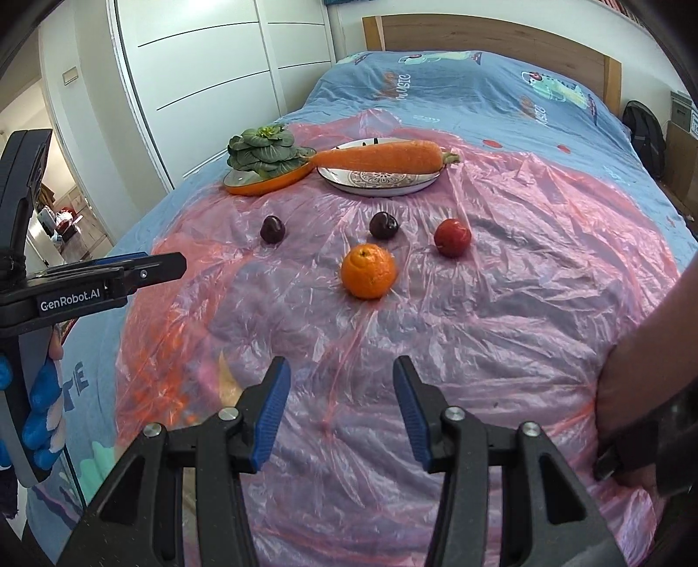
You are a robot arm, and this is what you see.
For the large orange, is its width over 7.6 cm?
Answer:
No.
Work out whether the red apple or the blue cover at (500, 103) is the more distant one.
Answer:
blue cover
